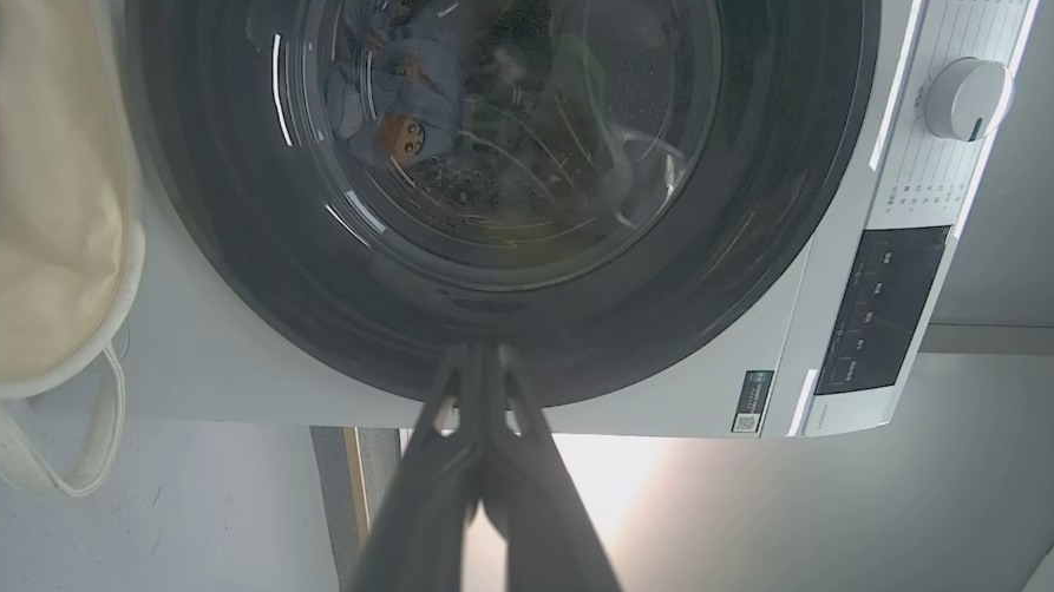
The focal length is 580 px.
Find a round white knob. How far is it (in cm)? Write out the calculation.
Location: (967, 102)
Endpoints: (961, 139), (975, 58)
Span in pixels = √((975 - 961)² + (139 - 58)²) = 82 px
True span ≈ 6.2 cm
Distance = focal length × true span / span in pixels = 580 × 6.2 / 82 = 43.9 cm
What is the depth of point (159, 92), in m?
0.398
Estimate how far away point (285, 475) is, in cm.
129.2
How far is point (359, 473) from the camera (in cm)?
151.4
